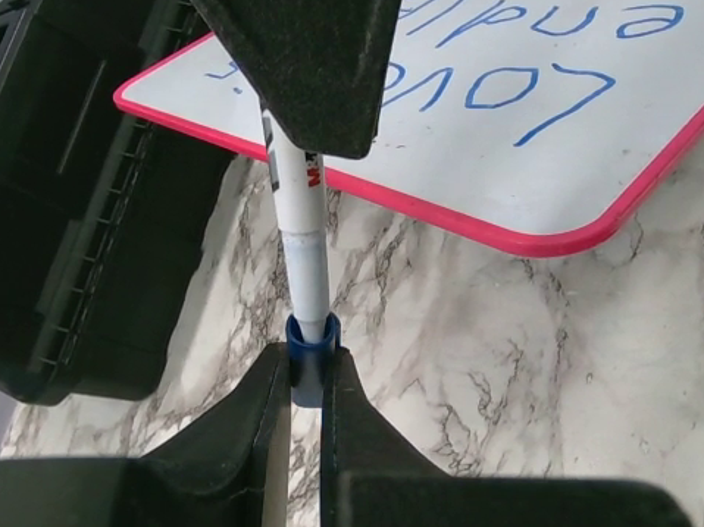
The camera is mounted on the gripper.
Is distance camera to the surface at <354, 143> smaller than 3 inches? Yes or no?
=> no
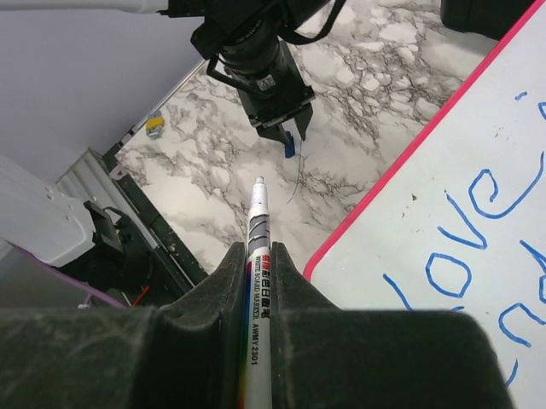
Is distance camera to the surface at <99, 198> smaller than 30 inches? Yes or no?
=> yes
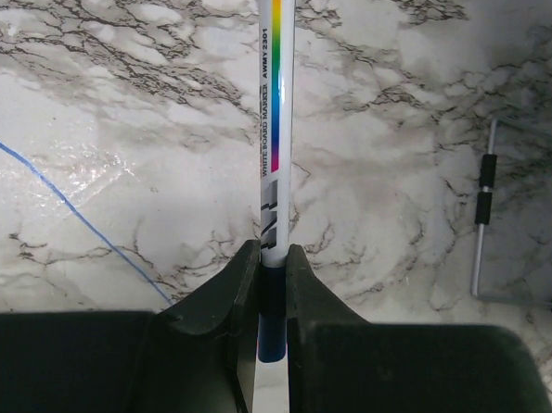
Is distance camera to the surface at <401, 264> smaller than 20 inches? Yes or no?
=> yes
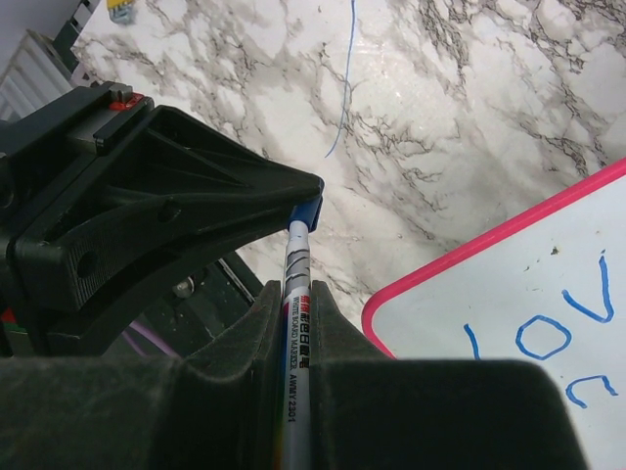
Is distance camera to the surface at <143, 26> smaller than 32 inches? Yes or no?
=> yes
